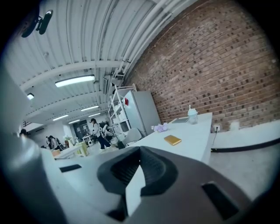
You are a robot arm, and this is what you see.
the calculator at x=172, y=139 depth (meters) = 0.5
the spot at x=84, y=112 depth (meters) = 4.2
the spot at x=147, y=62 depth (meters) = 1.4
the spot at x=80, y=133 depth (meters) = 3.9
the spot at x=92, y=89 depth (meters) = 2.8
